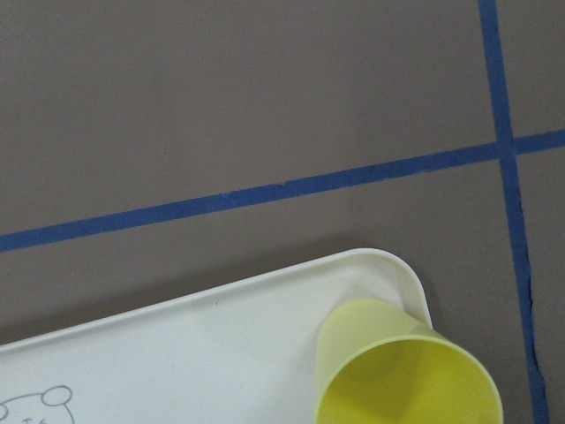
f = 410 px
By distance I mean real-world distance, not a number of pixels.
how far between point (160, 223) and point (395, 87)
A rough figure will do.
=> about 157 millimeters
Is point (395, 87) less than 400 millimeters out from the lens? Yes or no?
=> yes
In this picture, how far from the camera is point (17, 329)? A rough figure will do.
=> about 245 millimeters
what is distance of point (104, 393) to the camera
A rough figure will do.
=> about 248 millimeters
